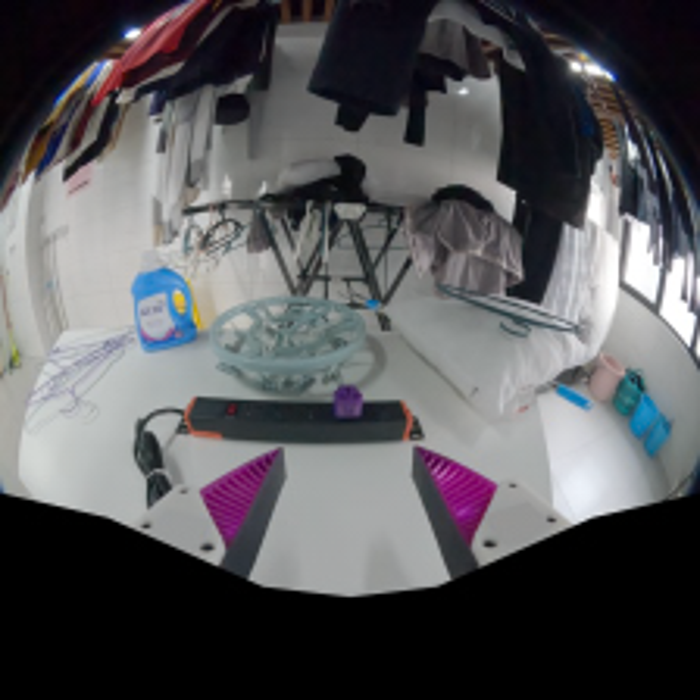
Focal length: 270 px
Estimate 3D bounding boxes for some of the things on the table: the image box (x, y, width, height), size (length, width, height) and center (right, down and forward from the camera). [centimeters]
1. black power strip: [181, 397, 244, 47]; [37.5, 4.7, 4.4]; [-7.5, 10.6, 37.1] cm

